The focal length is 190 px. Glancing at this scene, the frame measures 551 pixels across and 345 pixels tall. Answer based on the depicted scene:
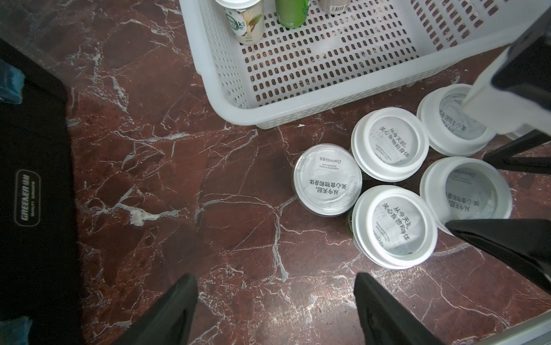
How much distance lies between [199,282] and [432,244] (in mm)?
250

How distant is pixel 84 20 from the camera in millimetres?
329

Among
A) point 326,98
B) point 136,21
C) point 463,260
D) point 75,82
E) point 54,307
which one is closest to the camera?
point 326,98

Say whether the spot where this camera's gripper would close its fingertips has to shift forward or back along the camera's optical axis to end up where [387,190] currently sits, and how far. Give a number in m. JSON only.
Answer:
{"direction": "forward", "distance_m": 0.082}

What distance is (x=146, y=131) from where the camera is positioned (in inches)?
11.14

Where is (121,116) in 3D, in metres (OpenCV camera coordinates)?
(-0.229, -0.077, 0.289)

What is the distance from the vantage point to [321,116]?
0.282 m

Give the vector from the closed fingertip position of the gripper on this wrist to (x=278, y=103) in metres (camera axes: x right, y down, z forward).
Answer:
(0.003, -0.107, 0.076)

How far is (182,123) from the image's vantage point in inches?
11.19

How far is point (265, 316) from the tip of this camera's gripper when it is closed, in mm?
173

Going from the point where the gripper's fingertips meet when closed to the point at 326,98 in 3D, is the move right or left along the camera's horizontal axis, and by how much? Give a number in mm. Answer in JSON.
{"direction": "right", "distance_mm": 45}

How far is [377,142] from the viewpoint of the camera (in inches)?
7.83

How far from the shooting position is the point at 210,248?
9.71 inches

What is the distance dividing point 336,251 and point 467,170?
154mm

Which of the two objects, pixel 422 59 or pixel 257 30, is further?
pixel 257 30

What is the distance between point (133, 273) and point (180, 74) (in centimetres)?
27.1

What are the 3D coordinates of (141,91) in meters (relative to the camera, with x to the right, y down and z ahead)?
(-0.205, -0.116, 0.297)

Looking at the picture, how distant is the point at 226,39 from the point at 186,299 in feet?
0.990

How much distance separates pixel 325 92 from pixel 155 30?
32.6 cm

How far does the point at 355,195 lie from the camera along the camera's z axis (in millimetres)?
199

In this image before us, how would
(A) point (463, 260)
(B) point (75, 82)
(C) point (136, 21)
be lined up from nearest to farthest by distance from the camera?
(A) point (463, 260) → (B) point (75, 82) → (C) point (136, 21)

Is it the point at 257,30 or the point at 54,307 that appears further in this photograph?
the point at 257,30

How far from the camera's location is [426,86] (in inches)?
11.33

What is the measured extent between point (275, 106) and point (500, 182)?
0.217m

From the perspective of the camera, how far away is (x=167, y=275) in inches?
9.49

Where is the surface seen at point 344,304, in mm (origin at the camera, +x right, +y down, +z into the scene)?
(83, 148, 229)

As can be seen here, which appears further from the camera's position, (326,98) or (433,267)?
(433,267)
